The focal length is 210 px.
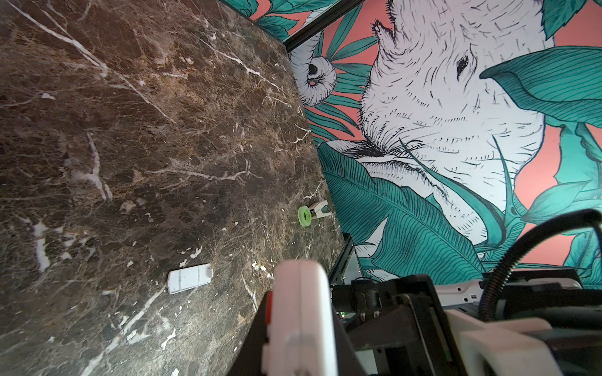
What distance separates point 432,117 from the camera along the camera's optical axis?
655mm

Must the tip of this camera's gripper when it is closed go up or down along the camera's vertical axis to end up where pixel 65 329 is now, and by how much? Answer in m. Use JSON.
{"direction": "down", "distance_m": 0.070}

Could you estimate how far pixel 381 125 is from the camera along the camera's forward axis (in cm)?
72.8

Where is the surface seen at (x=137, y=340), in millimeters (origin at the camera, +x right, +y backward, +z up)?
(-165, -222, -157)

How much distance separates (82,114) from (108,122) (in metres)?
0.022

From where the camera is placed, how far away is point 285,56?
2.399ft

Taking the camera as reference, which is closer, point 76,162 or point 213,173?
point 76,162

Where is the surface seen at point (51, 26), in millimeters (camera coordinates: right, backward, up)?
(-258, -222, 153)

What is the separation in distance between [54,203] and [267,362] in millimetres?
262

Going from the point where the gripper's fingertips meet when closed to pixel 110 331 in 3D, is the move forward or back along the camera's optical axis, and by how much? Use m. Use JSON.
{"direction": "forward", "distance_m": 0.113}

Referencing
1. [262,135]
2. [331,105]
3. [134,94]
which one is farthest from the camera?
[331,105]

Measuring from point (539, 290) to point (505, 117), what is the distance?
587mm

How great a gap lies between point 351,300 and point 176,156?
503mm

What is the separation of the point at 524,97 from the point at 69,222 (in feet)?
3.036

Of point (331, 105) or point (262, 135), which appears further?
point (331, 105)

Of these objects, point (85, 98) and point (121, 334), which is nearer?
point (121, 334)

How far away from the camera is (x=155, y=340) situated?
23.5cm

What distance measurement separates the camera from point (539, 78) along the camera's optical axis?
0.536m

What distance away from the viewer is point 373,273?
84.2 centimetres

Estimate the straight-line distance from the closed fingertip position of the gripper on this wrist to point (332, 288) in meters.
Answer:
0.557

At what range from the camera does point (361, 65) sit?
28.49 inches

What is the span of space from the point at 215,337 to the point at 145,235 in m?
0.164

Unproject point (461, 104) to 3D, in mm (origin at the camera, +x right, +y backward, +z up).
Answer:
(489, -619, 212)

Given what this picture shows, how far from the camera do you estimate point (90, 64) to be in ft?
0.800

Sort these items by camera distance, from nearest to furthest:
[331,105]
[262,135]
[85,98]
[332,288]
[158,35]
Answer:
[85,98] → [158,35] → [262,135] → [332,288] → [331,105]

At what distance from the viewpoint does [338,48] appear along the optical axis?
0.745 metres

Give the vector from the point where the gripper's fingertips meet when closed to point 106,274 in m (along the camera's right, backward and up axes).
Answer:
(-0.190, -0.120, -0.038)
